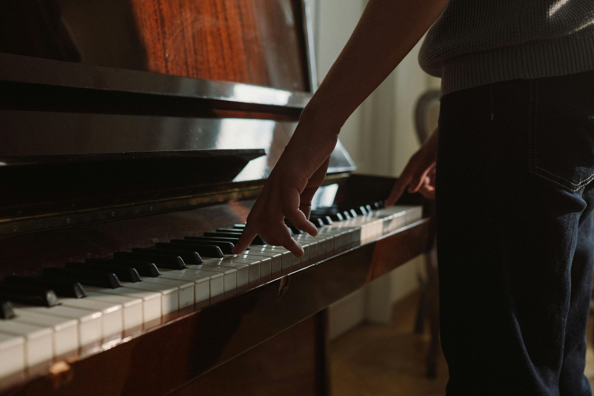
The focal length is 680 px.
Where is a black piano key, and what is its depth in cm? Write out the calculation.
Location: (84, 277)
Edges: (43, 271), (121, 284)
Apparent size = √((121 − 43)² + (284 − 271)²) = 79 px
Physical size ≈ 6.3 cm
Distance from the camera = focal length × physical size ÷ apparent size = 680 × 6.3 ÷ 79 = 54.2 cm
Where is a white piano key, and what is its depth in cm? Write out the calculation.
Location: (83, 324)
Edges: (15, 306), (101, 338)
Apparent size = √((101 − 15)² + (338 − 306)²) = 92 px
Physical size ≈ 6.4 cm
Distance from the camera = focal length × physical size ÷ apparent size = 680 × 6.4 ÷ 92 = 47.3 cm
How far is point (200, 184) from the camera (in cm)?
75.0
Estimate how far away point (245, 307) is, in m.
0.588
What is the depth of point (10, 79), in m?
0.608
